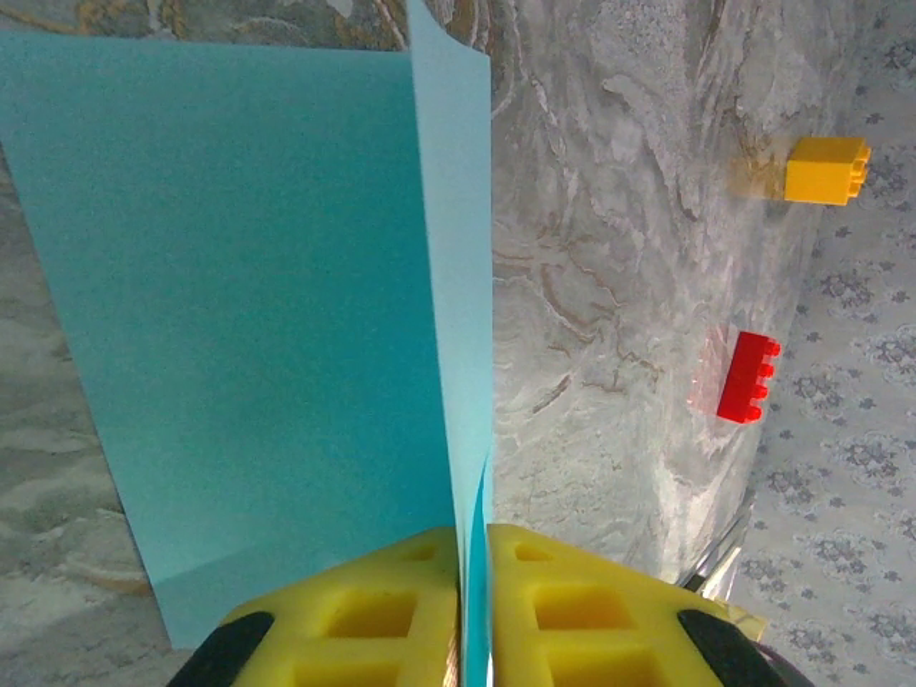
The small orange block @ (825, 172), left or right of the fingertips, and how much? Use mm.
234 millimetres right
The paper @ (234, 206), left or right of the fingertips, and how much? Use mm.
39 millimetres left
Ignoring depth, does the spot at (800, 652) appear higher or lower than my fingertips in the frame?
lower
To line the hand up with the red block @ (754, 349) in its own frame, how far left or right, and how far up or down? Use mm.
198 millimetres right, 100 millimetres down
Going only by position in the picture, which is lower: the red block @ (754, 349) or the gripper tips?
the gripper tips
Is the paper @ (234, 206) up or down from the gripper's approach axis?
up
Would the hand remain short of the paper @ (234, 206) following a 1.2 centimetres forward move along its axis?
yes
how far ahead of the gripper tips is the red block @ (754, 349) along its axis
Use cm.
about 28.4 centimetres
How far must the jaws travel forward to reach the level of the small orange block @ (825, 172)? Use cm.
about 31.5 centimetres
